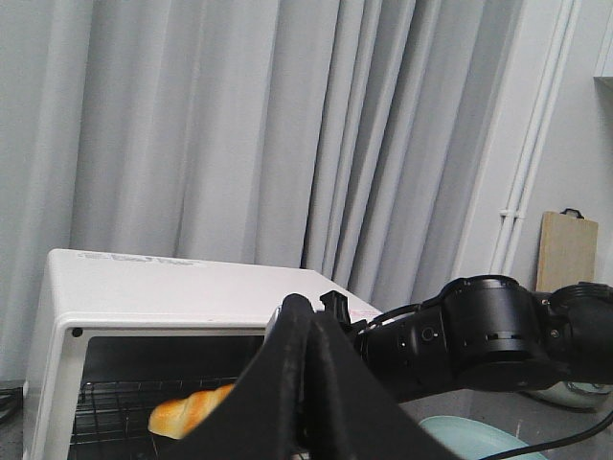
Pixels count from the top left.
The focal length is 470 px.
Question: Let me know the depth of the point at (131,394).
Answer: 0.554 metres

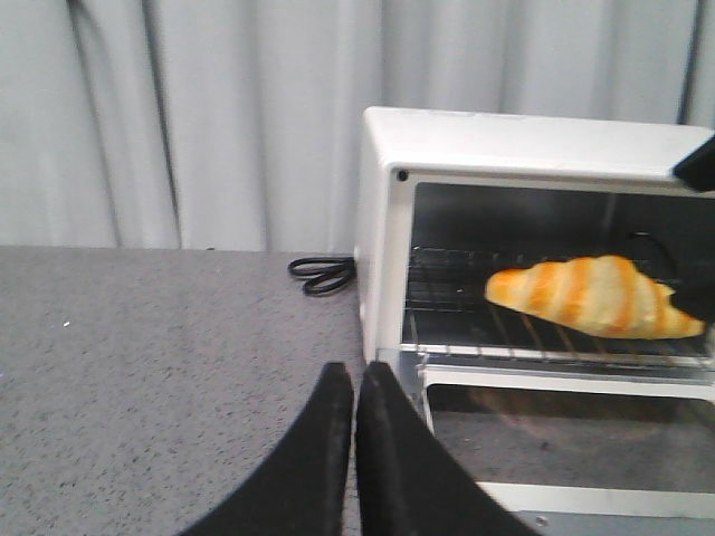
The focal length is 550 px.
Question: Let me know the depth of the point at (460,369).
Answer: 0.428 metres

